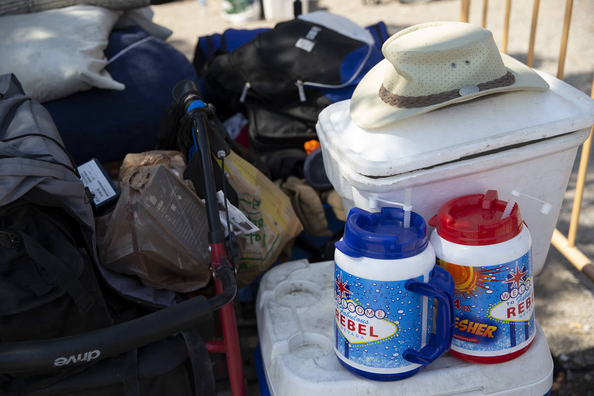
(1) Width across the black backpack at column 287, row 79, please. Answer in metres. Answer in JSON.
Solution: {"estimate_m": 0.28}
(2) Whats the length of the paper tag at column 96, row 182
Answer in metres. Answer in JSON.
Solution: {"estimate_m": 0.09}
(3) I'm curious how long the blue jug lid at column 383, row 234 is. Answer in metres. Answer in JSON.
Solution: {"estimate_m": 0.14}
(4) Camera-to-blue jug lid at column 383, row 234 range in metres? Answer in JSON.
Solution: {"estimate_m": 1.31}
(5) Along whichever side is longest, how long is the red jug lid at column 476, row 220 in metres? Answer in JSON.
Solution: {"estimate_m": 0.14}
